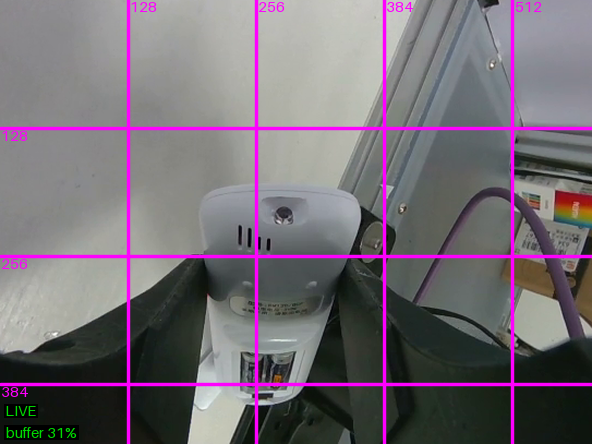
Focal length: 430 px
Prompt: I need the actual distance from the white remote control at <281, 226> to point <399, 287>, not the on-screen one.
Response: 265 mm.

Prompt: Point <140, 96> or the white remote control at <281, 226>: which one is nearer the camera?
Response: The white remote control at <281, 226>.

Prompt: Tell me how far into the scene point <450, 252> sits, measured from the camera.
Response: 425 mm.

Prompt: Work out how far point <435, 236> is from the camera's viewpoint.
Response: 387 mm.

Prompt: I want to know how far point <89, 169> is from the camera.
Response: 152 mm.

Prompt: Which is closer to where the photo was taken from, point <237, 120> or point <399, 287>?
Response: Point <237, 120>.

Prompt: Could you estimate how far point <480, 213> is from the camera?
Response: 456 mm.

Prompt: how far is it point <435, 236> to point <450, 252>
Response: 49 mm.

